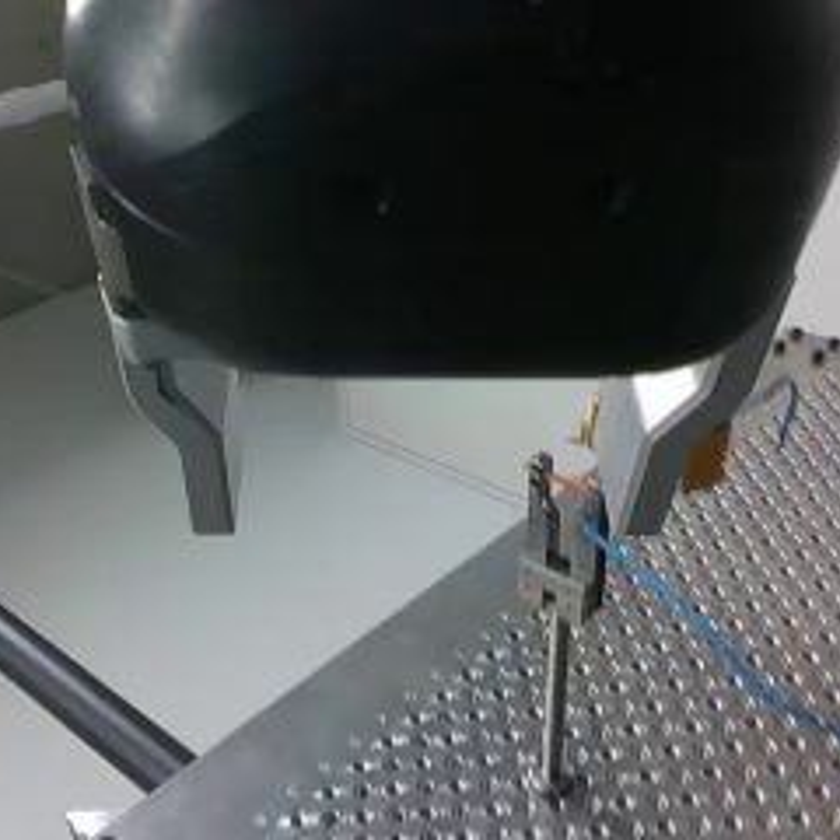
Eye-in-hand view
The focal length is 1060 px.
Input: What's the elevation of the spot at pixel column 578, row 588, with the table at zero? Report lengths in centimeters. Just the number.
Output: 12.3
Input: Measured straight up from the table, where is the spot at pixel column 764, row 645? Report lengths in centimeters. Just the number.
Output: 0.0
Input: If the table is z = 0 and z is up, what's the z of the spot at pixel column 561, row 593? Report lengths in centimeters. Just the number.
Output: 11.7
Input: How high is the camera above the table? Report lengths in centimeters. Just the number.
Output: 38.3
